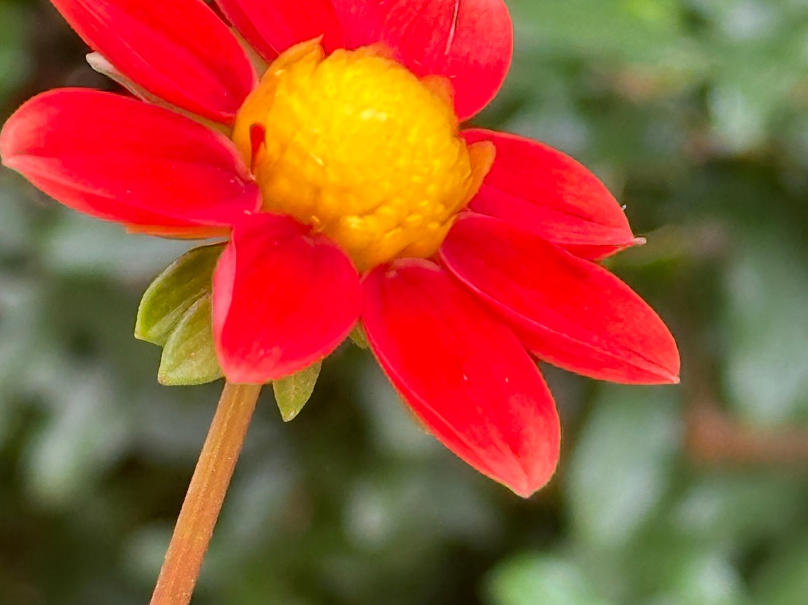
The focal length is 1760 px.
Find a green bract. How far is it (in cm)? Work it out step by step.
Pixel: (182, 318)
Edge pixels: (180, 385), (186, 252)
Apparent span = √((186 - 180)² + (385 - 252)²) = 133 px
Physical span ≈ 1.1 cm
Depth = focal length · physical span / apparent span = 1760 · 1.1 / 133 = 14.6 cm
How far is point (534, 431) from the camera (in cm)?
15.4
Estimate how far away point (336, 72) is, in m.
0.163
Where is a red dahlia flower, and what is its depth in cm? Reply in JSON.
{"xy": [341, 172], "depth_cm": 15.9}
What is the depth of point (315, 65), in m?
0.164
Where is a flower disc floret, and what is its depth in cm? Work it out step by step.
Pixel: (359, 151)
Edge pixels: (257, 88), (457, 213)
Apparent span = √((457 - 257)² + (213 - 88)²) = 236 px
Physical span ≈ 2.2 cm
Depth = focal length · physical span / apparent span = 1760 · 2.2 / 236 = 16.4 cm
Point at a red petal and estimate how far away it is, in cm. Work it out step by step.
Pixel: (129, 162)
Edge pixels: (6, 125), (259, 200)
Apparent span = √((259 - 6)² + (200 - 125)²) = 264 px
Physical span ≈ 2.3 cm
Depth = focal length · physical span / apparent span = 1760 · 2.3 / 264 = 15.3 cm
